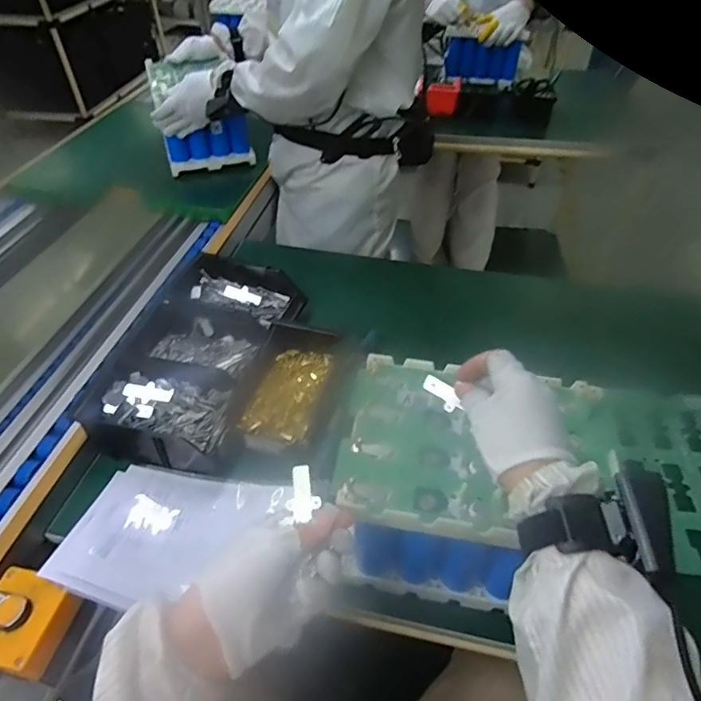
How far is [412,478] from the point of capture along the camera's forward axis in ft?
1.458

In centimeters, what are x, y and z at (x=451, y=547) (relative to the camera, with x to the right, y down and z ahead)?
(9.7, 19.0, 49.5)

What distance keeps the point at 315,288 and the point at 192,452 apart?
352 millimetres

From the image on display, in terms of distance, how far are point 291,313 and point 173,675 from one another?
20.53 inches

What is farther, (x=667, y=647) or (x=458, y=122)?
(x=458, y=122)

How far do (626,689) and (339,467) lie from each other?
0.250 m

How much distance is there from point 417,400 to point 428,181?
1.436 meters

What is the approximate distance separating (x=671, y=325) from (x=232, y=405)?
635 millimetres

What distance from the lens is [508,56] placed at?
1.434 metres

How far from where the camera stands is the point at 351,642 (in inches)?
28.59

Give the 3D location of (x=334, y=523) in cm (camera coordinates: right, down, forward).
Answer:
(-1.1, 12.6, 37.2)

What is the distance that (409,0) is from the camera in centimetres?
76.3

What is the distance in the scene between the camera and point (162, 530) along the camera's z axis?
0.559m

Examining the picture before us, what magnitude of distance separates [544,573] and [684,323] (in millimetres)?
579

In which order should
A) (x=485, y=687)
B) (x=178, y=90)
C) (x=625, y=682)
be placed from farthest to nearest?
(x=178, y=90) > (x=485, y=687) > (x=625, y=682)

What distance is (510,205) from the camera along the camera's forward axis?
2428mm

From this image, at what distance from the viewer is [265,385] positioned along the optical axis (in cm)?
66.2

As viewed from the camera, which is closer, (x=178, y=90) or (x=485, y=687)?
(x=485, y=687)

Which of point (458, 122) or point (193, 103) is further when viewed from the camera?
point (458, 122)

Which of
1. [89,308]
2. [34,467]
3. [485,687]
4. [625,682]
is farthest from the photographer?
[89,308]

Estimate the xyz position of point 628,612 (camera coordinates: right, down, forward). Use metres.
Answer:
(0.162, 0.153, 0.298)

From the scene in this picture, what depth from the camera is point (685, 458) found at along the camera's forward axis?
0.621 m

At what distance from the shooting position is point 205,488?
23.50 inches
